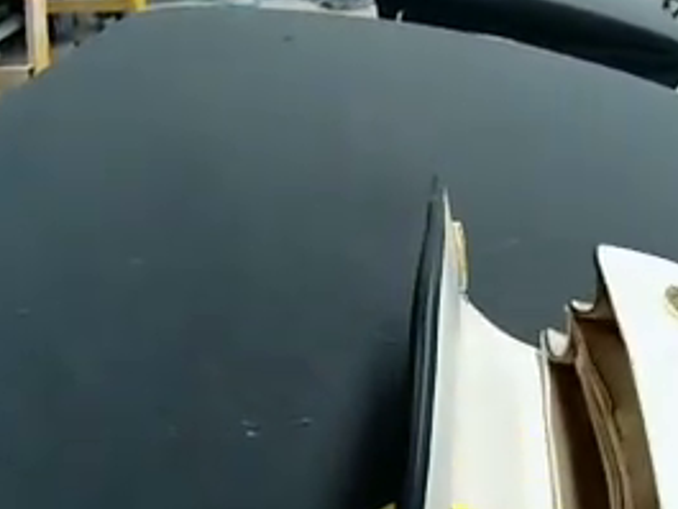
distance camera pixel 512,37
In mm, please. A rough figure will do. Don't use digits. nine hundred thirty-four millimetres
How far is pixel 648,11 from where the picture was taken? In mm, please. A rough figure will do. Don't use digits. one thousand forty-one millimetres
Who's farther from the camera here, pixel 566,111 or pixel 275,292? pixel 566,111
